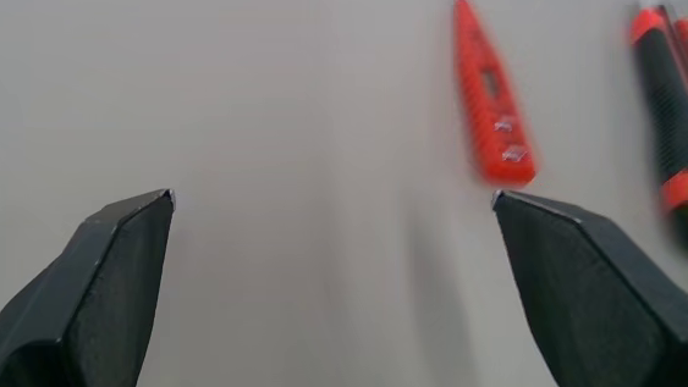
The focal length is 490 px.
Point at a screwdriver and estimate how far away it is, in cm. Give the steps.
Pixel: (496, 126)
Opposite edges: (461, 90), (507, 78)
Size in the image = √((507 - 461)² + (90 - 78)²) = 48 px
Physical size ≈ 1.7 cm
Depth = focal length × physical size / size in the image = 490 × 1.7 / 48 = 17.4 cm
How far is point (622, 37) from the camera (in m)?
0.212
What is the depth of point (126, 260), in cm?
7.5
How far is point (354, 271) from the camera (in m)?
0.136
